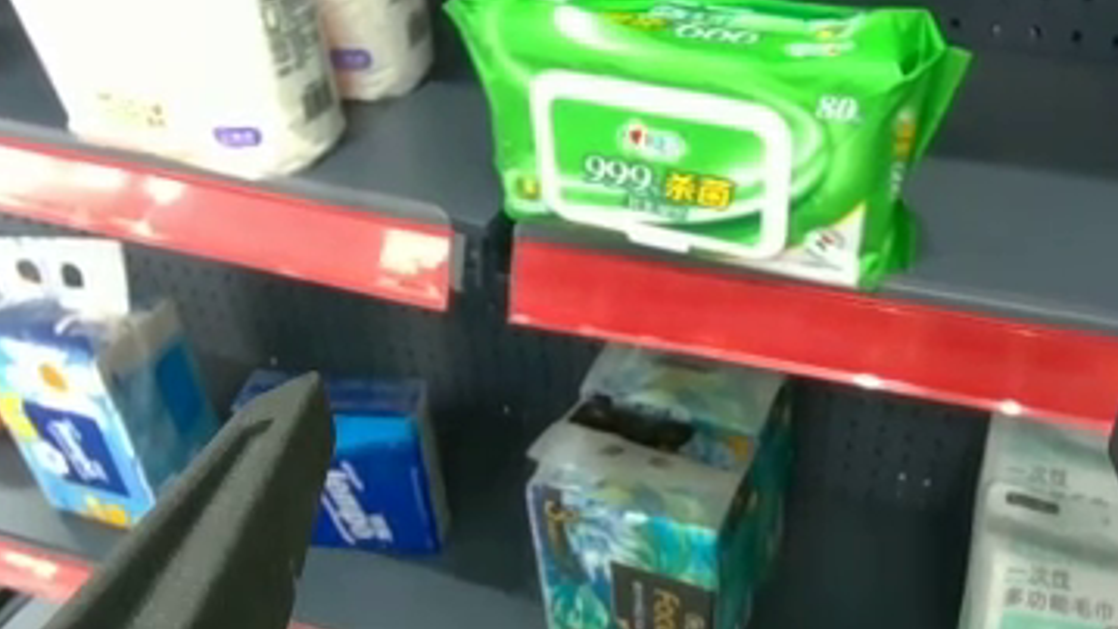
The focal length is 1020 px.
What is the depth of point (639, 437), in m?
0.74
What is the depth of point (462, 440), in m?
1.08
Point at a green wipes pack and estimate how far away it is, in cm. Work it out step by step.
Position in the image: (702, 119)
Opposite edges: (488, 100), (921, 151)
Span in pixels = sqrt((921 - 488)^2 + (151 - 100)^2) = 436 px
True span: about 20.1 cm
Distance from the camera = focal length * true span / span in pixels = 1020 * 20.1 / 436 = 47.0 cm
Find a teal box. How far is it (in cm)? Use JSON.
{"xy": [655, 512], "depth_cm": 69.9}
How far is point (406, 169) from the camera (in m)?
0.58
